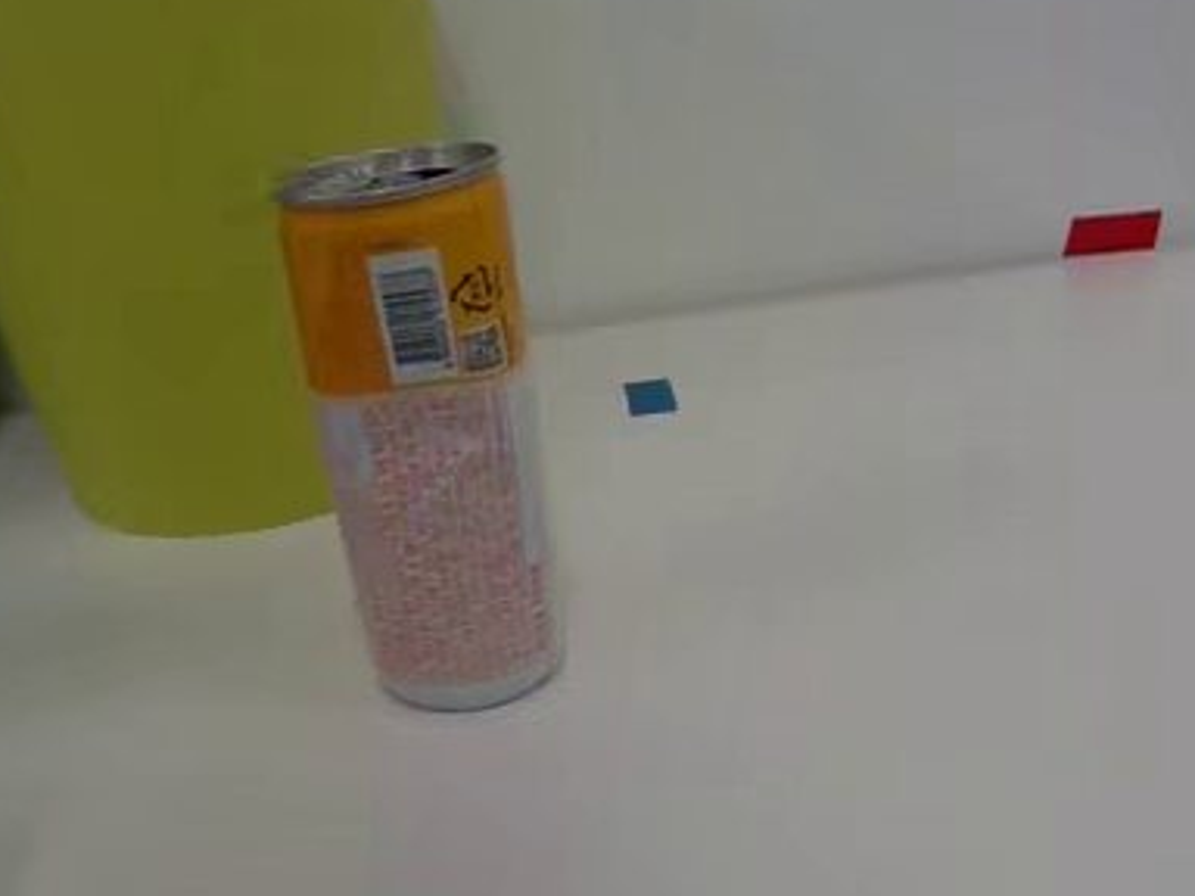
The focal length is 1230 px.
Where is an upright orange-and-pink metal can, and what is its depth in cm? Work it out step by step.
Pixel: (427, 430)
Edge pixels: (383, 149), (463, 710)
Span in pixels = √((463 − 383)² + (710 − 149)²) = 567 px
Actual span ≈ 13.9 cm
Depth = focal length × actual span / span in pixels = 1230 × 13.9 / 567 = 30.2 cm
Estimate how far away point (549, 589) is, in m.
0.313
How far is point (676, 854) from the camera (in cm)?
26.2
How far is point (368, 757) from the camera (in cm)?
30.8
